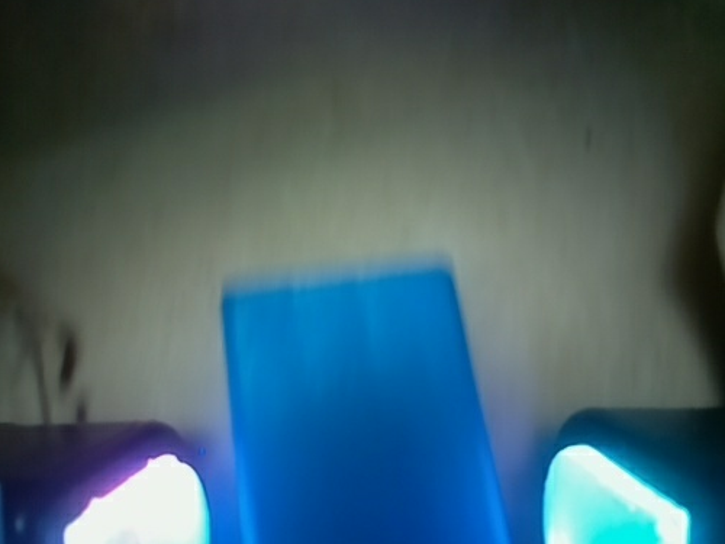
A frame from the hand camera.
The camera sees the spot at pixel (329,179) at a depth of eight centimetres.
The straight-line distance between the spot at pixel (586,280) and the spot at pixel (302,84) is six centimetres.
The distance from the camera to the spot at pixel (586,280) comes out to eight centimetres.
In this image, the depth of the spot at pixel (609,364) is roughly seven centimetres.
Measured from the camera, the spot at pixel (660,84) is eight centimetres away.
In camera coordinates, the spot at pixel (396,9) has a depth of eight centimetres.
